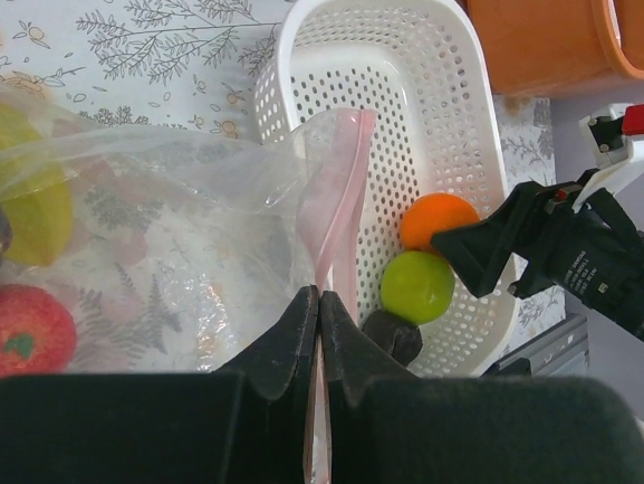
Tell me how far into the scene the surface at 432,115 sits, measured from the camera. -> 18.3 in
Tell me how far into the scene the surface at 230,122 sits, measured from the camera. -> 14.2 in
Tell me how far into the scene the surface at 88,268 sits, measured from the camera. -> 11.7 in
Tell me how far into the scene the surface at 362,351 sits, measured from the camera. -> 3.6 in
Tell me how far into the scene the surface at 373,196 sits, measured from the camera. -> 17.7 in
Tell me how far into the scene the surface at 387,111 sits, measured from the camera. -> 18.0 in
